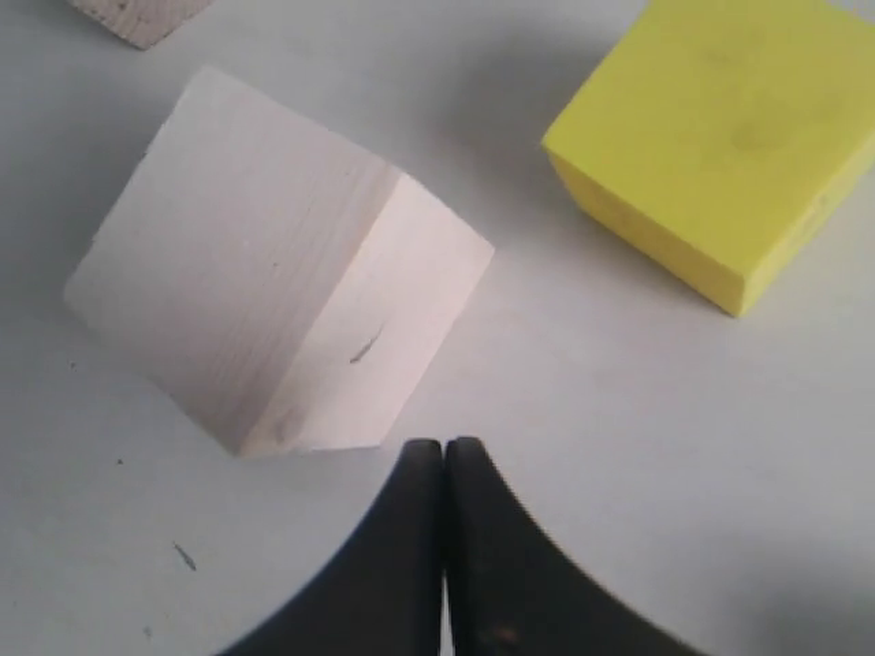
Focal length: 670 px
Operator: Working up from the photo's lower edge, would the yellow cube @ 718,135 be met sooner than the large pale wooden cube @ 280,276?
A: yes
B: no
Robot: B
Operator: Would the yellow cube @ 718,135 appear on the right or left if this photo were shown mirrored?
A: right
B: left
Robot: B
Operator: If the wrist camera rolled 180 degrees about its lens axis, on which side of the large pale wooden cube @ 280,276 would the yellow cube @ 718,135 appear, left or right?
A: left
B: right
Robot: A
Operator: If detections are sorted by top-left-origin y in ascending order, which comes first, the yellow cube @ 718,135 or the large pale wooden cube @ 280,276?
A: the large pale wooden cube
B: the yellow cube
Robot: B
Operator: Sorting detections by x descending, would the large pale wooden cube @ 280,276 come after or before an object sitting exactly at the image centre?
A: before
B: after
Robot: B
